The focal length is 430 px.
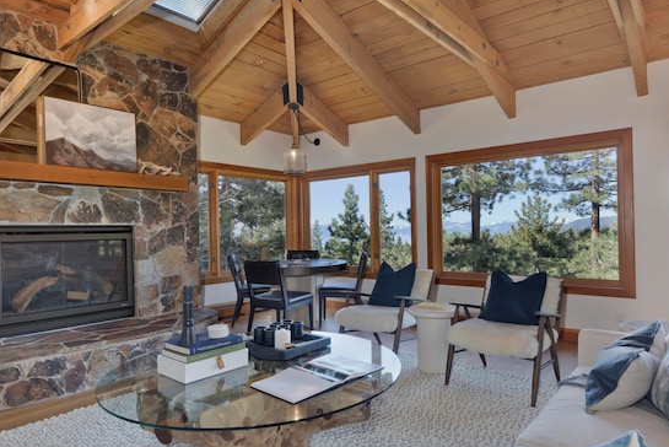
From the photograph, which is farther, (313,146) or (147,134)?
(313,146)

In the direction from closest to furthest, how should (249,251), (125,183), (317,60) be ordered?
(125,183)
(317,60)
(249,251)

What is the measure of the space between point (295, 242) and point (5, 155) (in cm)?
379

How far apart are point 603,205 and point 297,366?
3.56 metres

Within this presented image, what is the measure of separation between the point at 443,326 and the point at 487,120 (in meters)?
2.56

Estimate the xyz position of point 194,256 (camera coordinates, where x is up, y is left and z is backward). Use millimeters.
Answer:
(-368, 1572, -4925)

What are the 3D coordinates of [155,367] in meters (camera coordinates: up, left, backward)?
(-0.78, 0.96, -2.35)

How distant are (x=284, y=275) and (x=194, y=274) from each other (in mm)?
1334

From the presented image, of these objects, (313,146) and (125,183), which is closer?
(125,183)

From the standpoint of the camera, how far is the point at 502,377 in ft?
10.6

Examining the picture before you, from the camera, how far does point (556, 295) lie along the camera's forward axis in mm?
3155

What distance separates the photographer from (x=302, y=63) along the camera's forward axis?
5108 mm

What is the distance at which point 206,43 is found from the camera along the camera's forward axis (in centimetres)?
478

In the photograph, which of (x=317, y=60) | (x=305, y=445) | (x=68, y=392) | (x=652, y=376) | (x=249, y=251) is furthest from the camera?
(x=249, y=251)

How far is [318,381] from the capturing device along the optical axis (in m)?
1.96

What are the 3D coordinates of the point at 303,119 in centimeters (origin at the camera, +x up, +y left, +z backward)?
(151, 44, -631)

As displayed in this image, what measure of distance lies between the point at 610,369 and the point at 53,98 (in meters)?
4.51

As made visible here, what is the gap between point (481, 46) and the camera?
3857 millimetres

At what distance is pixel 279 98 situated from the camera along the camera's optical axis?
5.54 m

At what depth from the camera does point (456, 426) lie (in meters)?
2.46

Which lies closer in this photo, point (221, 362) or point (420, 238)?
point (221, 362)

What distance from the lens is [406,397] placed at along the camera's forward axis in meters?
2.91

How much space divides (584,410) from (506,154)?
11.6 ft
